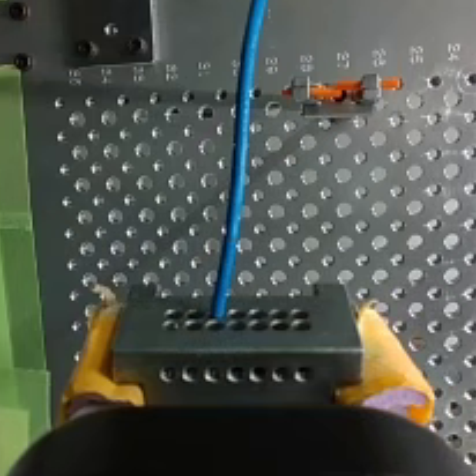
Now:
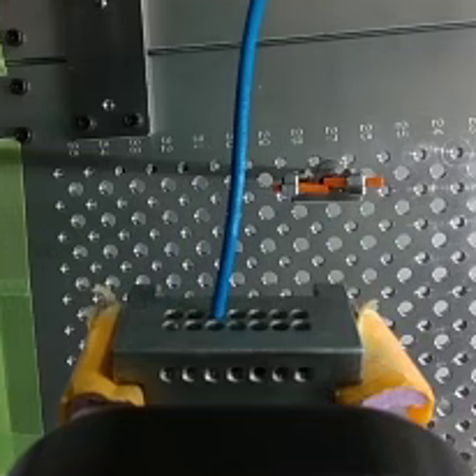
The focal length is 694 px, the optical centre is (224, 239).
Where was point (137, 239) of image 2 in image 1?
[141, 171]
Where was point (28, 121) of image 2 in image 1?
[28, 47]
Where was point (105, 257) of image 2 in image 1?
[107, 190]
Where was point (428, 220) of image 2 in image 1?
[441, 150]
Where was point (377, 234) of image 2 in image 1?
[388, 165]
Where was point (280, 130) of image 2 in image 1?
[289, 57]
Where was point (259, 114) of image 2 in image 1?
[268, 39]
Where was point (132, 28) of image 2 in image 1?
out of view
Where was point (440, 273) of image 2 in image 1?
[451, 206]
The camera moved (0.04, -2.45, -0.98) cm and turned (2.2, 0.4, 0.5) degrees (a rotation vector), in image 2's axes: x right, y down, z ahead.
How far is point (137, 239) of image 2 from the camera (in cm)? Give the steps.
In image 1: (141, 171)
Lens distortion: small
With the camera's turn undone = (141, 171) rotated by (-2.2, -0.4, -0.5) degrees = (136, 199)
Parallax in y = 199 - 239 = -40 px
Pixels from centre = 199 - 239 = -40 px
Depth = (focal length * move down - pixels from centre * move ahead) / parallax = (694 * (-2.45) - (-40) * (-0.98)) / (-40) = (-1700.3 - 39.2) / (-40) = -1739.5 / (-40) = 43.5 cm
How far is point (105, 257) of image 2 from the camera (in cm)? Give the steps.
In image 1: (107, 190)
Lens distortion: small
With the camera's turn undone = (107, 190) rotated by (-2.2, -0.4, -0.5) degrees = (102, 218)
Parallax in y = 218 - 257 = -39 px
Pixels from centre = 218 - 239 = -21 px
Depth = (focal length * move down - pixels from centre * move ahead) / parallax = (694 * (-2.45) - (-21) * (-0.98)) / (-39) = (-1700.3 - 20.58) / (-39) = -1720.88 / (-39) = 44.1 cm
